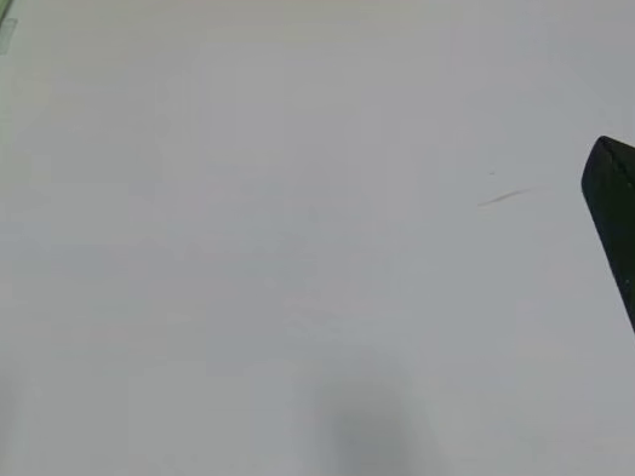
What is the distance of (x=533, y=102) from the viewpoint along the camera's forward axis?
320 mm

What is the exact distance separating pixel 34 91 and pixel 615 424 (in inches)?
9.12

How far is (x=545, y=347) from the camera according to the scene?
0.770ft

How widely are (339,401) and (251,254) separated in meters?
0.058

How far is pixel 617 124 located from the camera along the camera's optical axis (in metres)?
0.315

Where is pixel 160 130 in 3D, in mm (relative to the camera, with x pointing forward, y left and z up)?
(289, 59, 41)

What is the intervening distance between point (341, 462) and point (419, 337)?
47 mm

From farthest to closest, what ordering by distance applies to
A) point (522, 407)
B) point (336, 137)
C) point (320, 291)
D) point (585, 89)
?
point (585, 89) > point (336, 137) > point (320, 291) > point (522, 407)

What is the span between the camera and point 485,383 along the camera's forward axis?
22.4cm

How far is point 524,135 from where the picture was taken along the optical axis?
30.5 centimetres

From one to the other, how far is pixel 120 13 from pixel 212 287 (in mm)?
170

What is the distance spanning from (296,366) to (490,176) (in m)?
0.109

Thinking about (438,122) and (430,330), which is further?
(438,122)

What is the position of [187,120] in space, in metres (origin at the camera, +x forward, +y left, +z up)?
(0.295, 0.050, 0.045)

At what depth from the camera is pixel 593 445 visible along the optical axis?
214mm

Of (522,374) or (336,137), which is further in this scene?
(336,137)

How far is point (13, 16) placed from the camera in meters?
0.339

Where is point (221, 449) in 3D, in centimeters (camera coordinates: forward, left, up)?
(20.1, 2.5, -5.4)

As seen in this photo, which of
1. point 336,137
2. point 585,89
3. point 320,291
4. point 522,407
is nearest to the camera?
point 522,407

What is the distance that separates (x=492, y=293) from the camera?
0.247 metres

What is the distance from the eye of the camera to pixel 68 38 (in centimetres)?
32.8

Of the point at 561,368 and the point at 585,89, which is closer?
the point at 561,368
